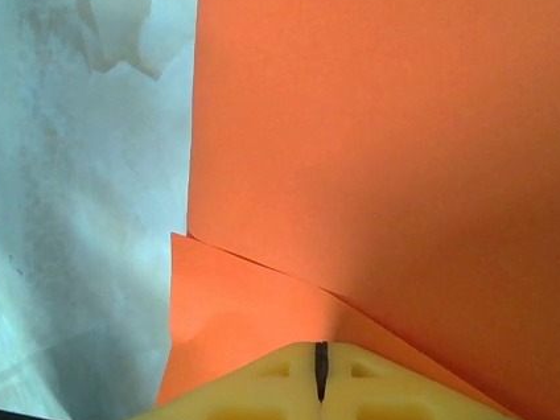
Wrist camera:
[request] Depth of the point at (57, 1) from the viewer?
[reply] 15.7cm
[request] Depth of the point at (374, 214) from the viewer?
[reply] 8.4cm
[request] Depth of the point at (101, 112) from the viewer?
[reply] 14.7cm
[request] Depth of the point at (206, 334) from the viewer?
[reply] 12.7cm
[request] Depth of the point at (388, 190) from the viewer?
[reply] 8.1cm
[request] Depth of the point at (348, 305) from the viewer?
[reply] 9.3cm
